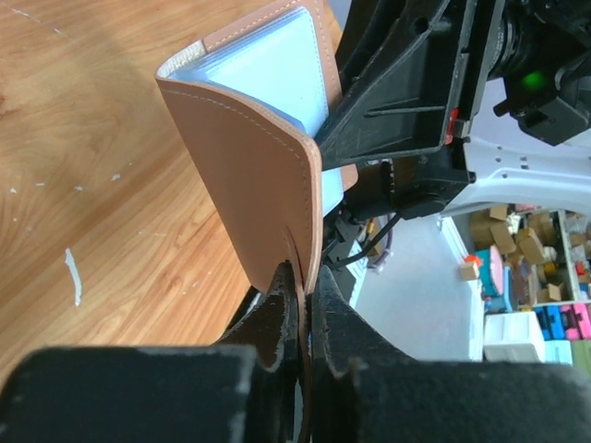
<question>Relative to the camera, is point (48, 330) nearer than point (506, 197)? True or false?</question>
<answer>true</answer>
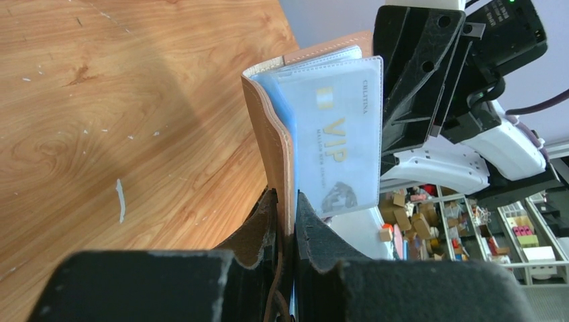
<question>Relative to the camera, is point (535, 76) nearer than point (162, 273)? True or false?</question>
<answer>false</answer>
